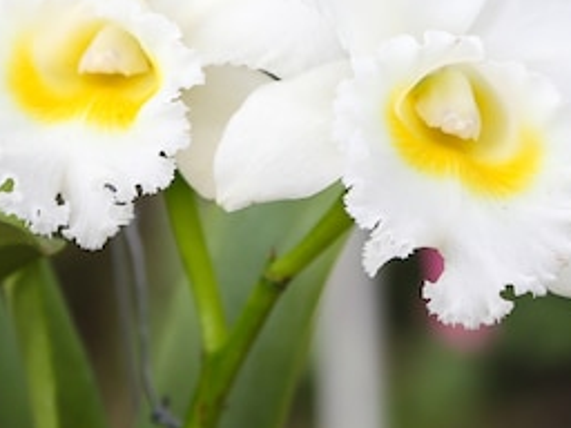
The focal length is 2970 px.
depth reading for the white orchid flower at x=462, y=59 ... 25 inches
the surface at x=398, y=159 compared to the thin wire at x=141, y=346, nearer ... the surface at x=398, y=159
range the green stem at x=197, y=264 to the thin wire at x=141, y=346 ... 3 inches
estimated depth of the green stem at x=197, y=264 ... 28 inches
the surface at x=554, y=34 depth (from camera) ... 26 inches
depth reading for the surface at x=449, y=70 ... 26 inches
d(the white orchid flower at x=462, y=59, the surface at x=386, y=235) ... 2 inches
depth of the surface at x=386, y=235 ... 25 inches
